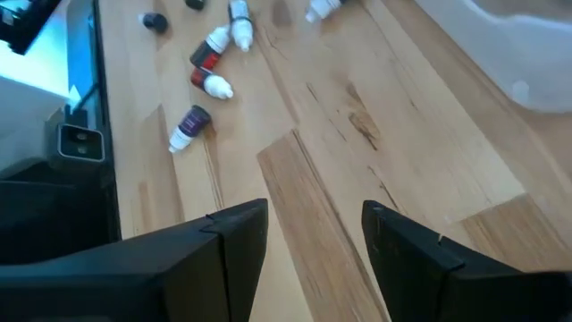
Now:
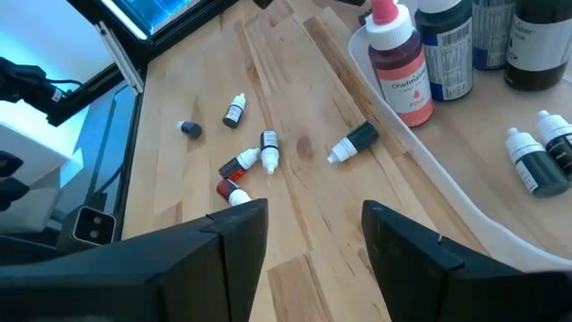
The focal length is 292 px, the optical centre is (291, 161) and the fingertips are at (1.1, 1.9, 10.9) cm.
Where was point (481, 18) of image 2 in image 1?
out of view
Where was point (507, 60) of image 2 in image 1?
out of view
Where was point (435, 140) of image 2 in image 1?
out of view
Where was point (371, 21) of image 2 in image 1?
out of view
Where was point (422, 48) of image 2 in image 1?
out of view
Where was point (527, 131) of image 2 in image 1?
out of view
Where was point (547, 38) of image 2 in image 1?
out of view
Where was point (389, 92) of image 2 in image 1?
out of view
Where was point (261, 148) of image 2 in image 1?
[230, 22]
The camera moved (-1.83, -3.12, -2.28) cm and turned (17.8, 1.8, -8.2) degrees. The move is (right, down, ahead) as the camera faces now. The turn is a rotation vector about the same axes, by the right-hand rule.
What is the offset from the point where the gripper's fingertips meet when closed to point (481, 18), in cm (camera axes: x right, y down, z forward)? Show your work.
Match in image 1: out of view, so can't triangulate
Estimated depth ≈ 20.6 cm
Right of the camera ≈ 13.6 cm
Down from the camera ≈ -10.3 cm
From the fingertips = (right, down, depth) - fingertips = (13.6, -10.3, 20.6) - (1.1, 1.9, 10.9) = (12.5, -12.2, 9.7) cm
Between the fingers? no
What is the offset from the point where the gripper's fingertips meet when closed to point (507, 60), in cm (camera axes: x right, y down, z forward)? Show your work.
Match in image 1: out of view, so can't triangulate
Estimated depth ≈ 20.9 cm
Right of the camera ≈ 15.7 cm
Down from the camera ≈ -7.4 cm
From the fingertips = (right, down, depth) - fingertips = (15.7, -7.4, 20.9) - (1.1, 1.9, 10.9) = (14.6, -9.3, 10.0) cm
Between the fingers? no
